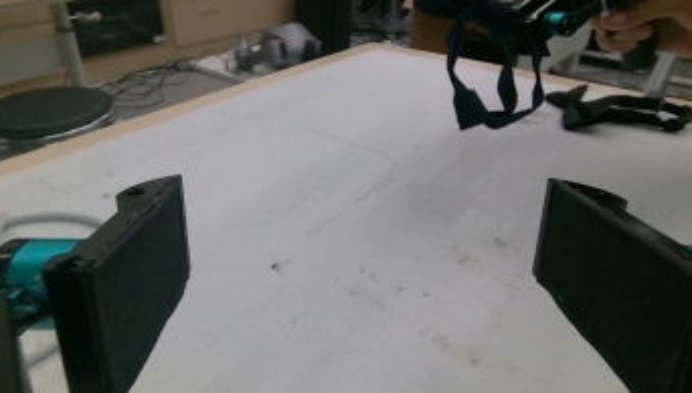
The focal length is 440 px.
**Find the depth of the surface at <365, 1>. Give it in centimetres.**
Maybe 367.7 centimetres.

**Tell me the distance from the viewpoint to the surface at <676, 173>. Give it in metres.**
The camera is 0.387 metres from the surface at <676, 173>.

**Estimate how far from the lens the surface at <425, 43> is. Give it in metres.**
Looks like 2.369 metres.

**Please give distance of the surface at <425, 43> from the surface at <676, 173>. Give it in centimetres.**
They're about 214.6 centimetres apart.

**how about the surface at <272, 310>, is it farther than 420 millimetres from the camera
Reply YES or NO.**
NO.

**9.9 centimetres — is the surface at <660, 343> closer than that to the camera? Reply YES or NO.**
YES.

